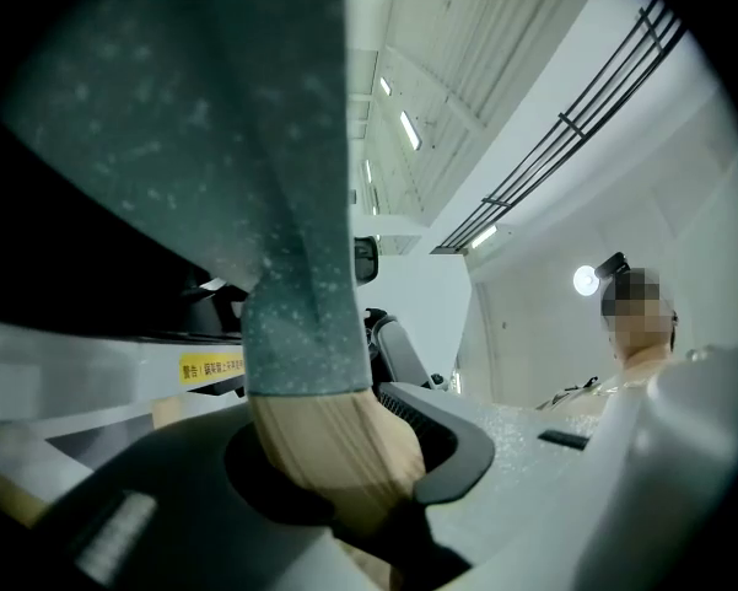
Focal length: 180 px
estimated depth of the surface at (280, 343): 61 mm
pixel of the handle: (326, 445)
the surface at (259, 246) depth: 63 mm
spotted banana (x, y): No spotted banana in this image
